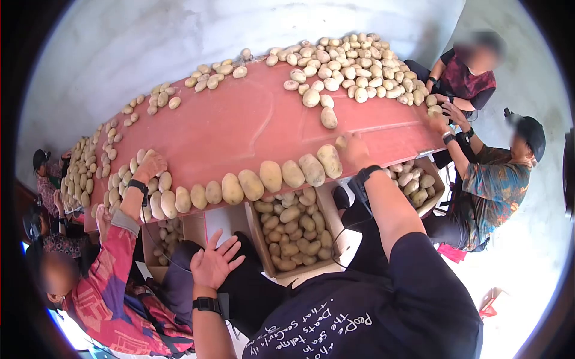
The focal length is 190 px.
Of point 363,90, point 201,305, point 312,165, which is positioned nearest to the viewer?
point 201,305

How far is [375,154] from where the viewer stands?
61.4cm

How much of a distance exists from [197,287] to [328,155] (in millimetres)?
508

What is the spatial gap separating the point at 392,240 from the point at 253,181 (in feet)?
1.289

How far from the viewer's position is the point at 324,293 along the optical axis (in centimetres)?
28.3

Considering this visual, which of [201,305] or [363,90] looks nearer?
[201,305]

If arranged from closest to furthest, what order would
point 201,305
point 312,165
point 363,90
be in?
1. point 201,305
2. point 312,165
3. point 363,90

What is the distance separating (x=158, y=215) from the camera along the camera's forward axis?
47.7 cm

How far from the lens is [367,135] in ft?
2.145

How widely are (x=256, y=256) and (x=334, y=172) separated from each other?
20.39 inches

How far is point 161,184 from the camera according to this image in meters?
0.509

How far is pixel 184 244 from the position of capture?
0.497 m

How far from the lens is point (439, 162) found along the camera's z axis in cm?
86.4

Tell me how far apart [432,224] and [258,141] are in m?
0.676

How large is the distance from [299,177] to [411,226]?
1.091 feet

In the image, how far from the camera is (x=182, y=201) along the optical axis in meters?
0.485

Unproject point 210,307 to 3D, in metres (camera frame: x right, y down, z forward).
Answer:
(-0.194, 0.297, 0.299)

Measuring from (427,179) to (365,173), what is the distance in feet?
1.898

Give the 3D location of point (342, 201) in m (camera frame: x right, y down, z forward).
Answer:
(0.220, 0.126, 0.874)

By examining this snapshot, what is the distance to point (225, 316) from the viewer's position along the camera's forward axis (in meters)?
0.298

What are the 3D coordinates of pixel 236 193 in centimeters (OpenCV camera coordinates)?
(-17.6, 5.2, 51.0)
